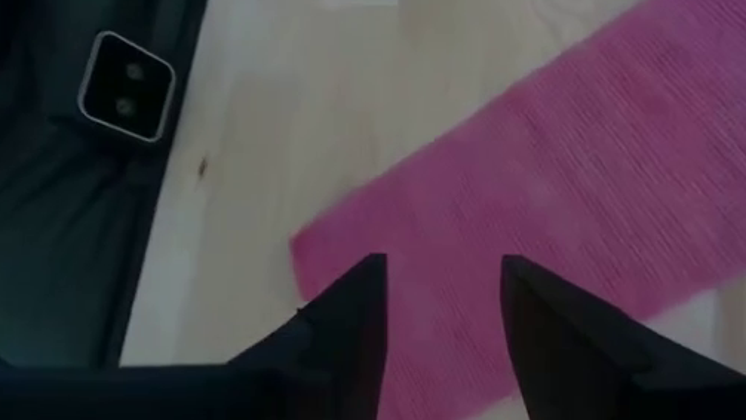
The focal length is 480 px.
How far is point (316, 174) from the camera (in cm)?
21.7
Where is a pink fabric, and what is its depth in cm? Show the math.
Location: (665, 156)
Edge pixels: (549, 66), (690, 294)
Apparent size = sqrt((690 - 549)**2 + (294 - 66)**2) = 268 px
Physical size ~ 9.8 cm
Distance from the camera = focal length * physical size / apparent size = 480 * 9.8 / 268 = 17.6 cm
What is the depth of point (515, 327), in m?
0.093
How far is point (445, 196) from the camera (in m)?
0.194
